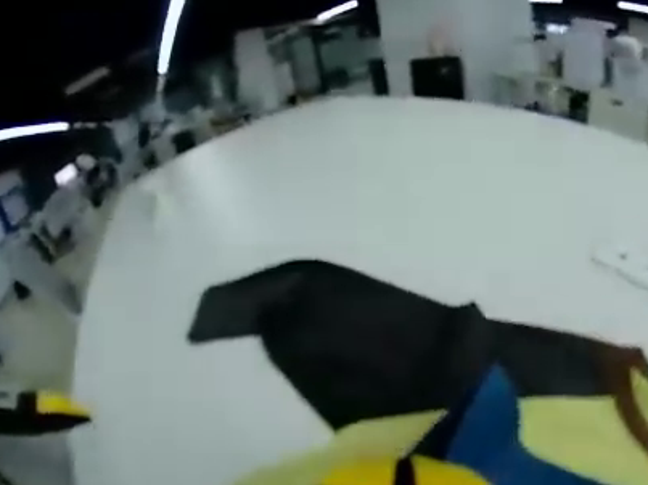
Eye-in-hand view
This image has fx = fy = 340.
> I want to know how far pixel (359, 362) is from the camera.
Estimated at 9.5 in.
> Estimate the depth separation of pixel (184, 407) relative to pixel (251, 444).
Something like 1.7 in.
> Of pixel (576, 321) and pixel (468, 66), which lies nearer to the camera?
The nearer one is pixel (576, 321).
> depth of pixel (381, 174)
Pixel (381, 174) sits about 22.3 in away.
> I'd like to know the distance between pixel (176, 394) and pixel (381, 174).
My estimate is 17.9 in.
